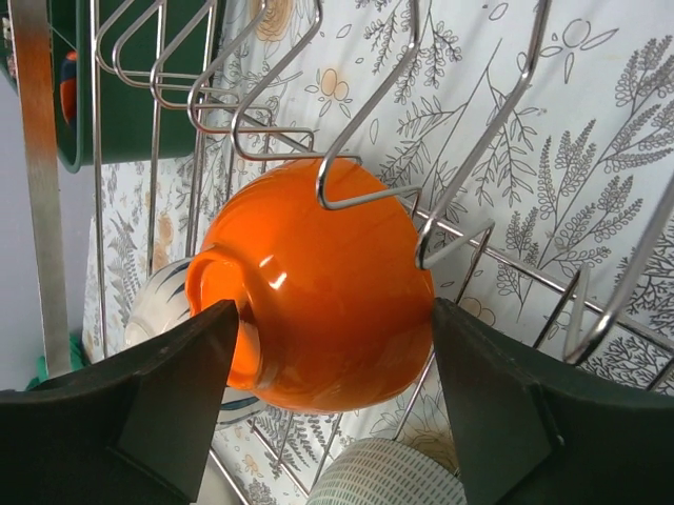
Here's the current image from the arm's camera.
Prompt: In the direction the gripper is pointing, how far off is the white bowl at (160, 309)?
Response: 3.9 cm

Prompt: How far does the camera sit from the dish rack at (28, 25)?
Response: 17.2 cm

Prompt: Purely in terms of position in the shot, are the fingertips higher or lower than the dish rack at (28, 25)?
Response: lower

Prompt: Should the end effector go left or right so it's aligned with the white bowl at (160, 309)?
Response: left

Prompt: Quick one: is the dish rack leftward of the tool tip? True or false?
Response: true

